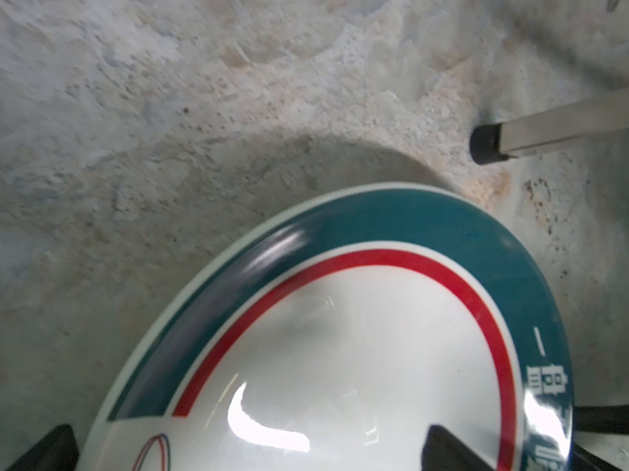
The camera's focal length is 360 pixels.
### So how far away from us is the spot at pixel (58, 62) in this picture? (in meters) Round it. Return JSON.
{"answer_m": 0.08}

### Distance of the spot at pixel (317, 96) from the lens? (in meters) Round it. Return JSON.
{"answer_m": 0.13}

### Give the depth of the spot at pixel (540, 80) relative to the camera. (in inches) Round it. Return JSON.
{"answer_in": 7}

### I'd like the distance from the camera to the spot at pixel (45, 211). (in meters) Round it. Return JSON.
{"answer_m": 0.08}

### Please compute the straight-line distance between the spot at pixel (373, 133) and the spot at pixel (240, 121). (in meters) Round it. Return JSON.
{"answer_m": 0.05}

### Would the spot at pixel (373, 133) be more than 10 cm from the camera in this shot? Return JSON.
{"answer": true}

